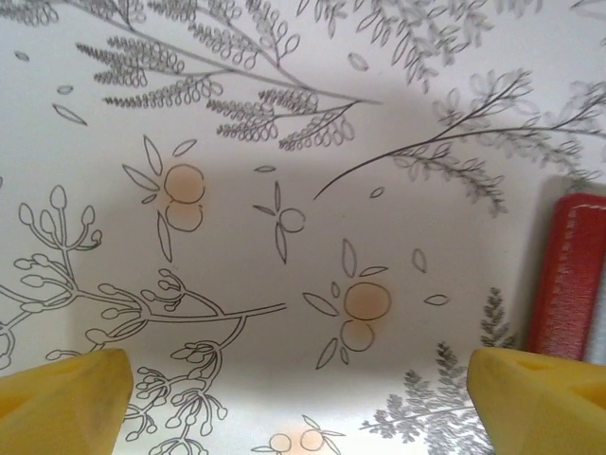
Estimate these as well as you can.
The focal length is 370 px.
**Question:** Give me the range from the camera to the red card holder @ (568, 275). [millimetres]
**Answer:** 95 millimetres

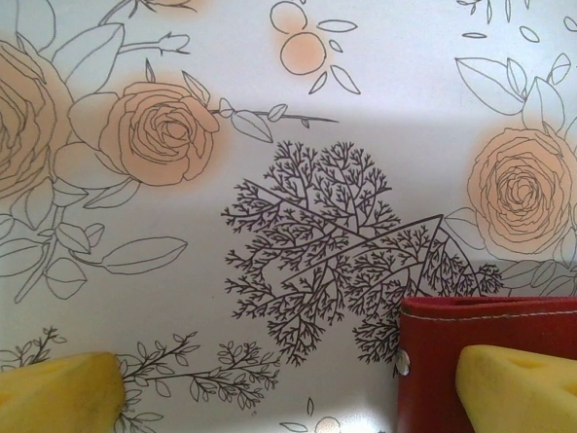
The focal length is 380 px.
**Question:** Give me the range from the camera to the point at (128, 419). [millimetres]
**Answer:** 93 millimetres

